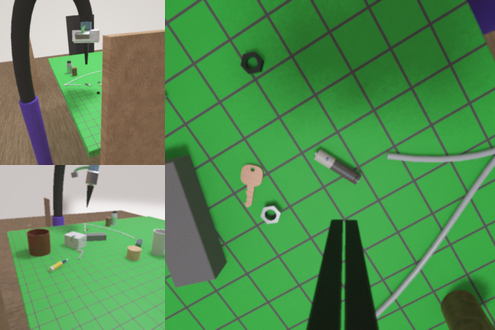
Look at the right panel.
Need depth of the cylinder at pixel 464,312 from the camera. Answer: Looks like 0.283 meters.
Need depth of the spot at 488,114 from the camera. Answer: Looks like 0.274 meters.
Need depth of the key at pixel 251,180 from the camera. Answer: Looks like 0.295 meters.
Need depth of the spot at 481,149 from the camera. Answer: Looks like 0.281 meters.
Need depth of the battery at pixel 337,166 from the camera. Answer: Looks like 0.280 meters.
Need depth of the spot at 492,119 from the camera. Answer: Looks like 0.275 meters.
